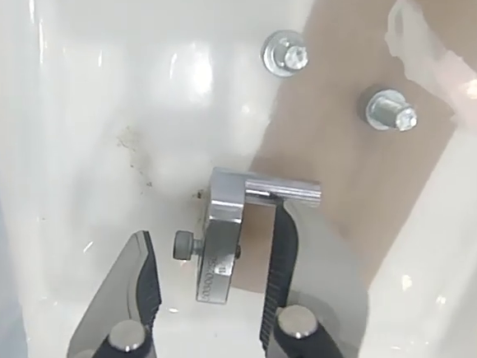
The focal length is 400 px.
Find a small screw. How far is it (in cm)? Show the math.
Location: (286, 55)
Endpoints: (264, 63), (305, 43)
Apparent size = sqrt((305 - 264)^2 + (63 - 43)^2) = 46 px
True size ≈ 1.3 cm
Depth = focal length * true size / apparent size = 400 * 1.3 / 46 = 11.3 cm
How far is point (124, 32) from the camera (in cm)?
11.4
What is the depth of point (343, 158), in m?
0.134
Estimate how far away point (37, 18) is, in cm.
11.1
